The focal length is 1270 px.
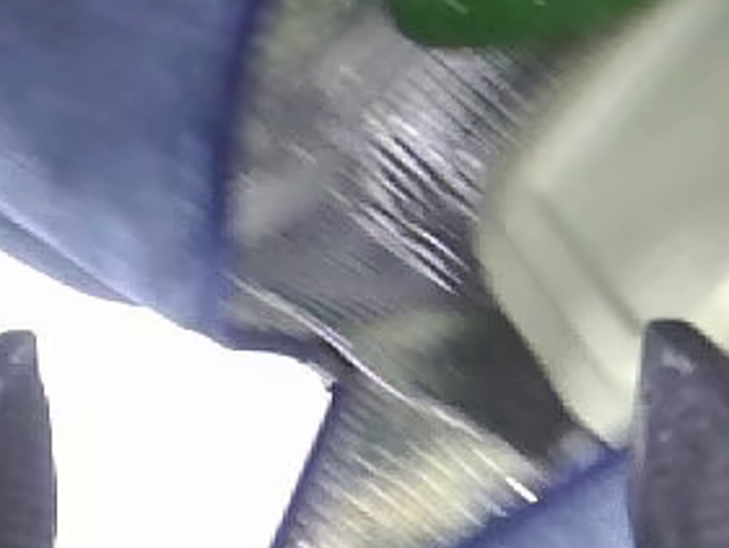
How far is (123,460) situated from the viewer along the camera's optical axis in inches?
21.05

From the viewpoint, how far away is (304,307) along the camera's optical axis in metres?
0.292

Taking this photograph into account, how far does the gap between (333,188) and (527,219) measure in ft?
0.205

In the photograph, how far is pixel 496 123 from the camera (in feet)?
1.083

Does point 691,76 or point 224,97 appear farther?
point 691,76

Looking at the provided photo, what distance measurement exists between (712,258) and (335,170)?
0.365 ft

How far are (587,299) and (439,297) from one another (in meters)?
0.060

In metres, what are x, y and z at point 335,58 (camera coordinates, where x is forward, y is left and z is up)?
(0.315, 0.007, 0.054)

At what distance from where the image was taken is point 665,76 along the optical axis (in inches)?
10.61

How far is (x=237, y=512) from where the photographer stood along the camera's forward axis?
470mm

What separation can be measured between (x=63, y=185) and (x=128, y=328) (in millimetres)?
368

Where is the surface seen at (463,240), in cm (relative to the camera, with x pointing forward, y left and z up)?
(33.9, -2.6, 0.9)

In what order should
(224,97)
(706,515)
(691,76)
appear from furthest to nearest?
(691,76) > (224,97) > (706,515)

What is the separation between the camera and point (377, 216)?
33.7cm

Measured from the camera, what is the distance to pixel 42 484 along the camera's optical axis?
0.116 m

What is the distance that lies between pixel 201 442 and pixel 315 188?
0.194 meters

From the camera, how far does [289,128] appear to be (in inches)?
12.64

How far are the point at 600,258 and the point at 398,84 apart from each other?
0.082 meters

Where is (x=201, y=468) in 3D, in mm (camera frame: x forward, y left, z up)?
(493, 62, -73)

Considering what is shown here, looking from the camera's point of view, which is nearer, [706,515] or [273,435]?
[706,515]

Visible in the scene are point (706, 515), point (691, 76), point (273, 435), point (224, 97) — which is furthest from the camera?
point (273, 435)

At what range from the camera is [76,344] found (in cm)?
58.2

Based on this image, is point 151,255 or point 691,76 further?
point 691,76
